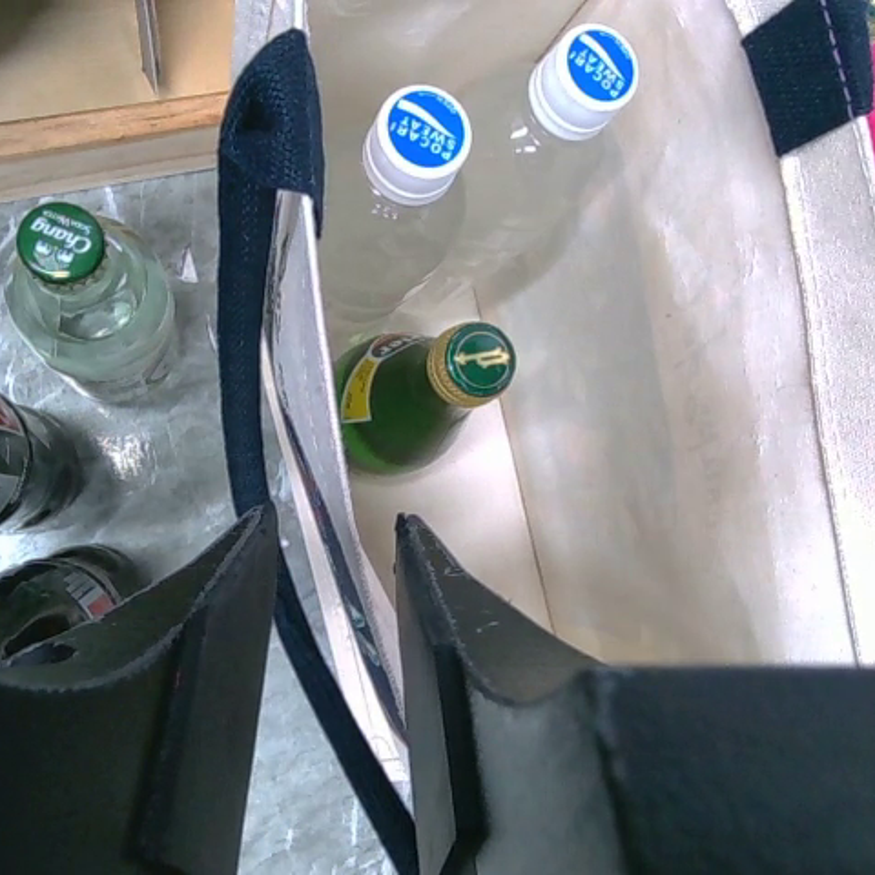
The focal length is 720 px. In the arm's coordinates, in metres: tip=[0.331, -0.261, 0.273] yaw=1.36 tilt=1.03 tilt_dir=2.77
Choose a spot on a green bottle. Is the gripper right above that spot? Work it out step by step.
Green bottle: at (409, 387)
Going straight down, the gripper lands at: (324, 527)
Offset right in the image ≈ 0.048 m
Offset up in the image ≈ 0.053 m
Image right, in the arm's axes = (cos(yaw), sin(yaw)) = (cos(1.36), sin(1.36)) = (0.209, 0.978)
Image up, in the arm's axes = (-sin(yaw), cos(yaw)) = (-0.978, 0.209)
Move = offset right × image right + offset up × image up = 0.048 × (0.209, 0.978) + 0.053 × (-0.978, 0.209) = (-0.042, 0.058) m
Target = tip + move = (0.331, -0.261) + (-0.042, 0.058) = (0.289, -0.203) m
Distance to move = √((-0.042)² + 0.058²) = 0.072 m
Lined up (within 0.02 m)? 0.072 ≥ 0.02, so no
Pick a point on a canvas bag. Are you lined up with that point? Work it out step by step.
Canvas bag: at (700, 482)
Going straight down, the gripper lands at: (324, 527)
Offset right in the image ≈ 0.156 m
Offset up in the image ≈ 0.019 m
Image right, in the arm's axes = (cos(yaw), sin(yaw)) = (cos(1.36), sin(1.36)) = (0.209, 0.978)
Image up, in the arm's axes = (-sin(yaw), cos(yaw)) = (-0.978, 0.209)
Move = offset right × image right + offset up × image up = 0.156 × (0.209, 0.978) + 0.019 × (-0.978, 0.209) = (0.014, 0.157) m
Target = tip + move = (0.331, -0.261) + (0.014, 0.157) = (0.345, -0.104) m
Distance to move = √(0.014² + 0.157²) = 0.158 m
Lined up (within 0.02 m)? 0.158 ≥ 0.02, so no
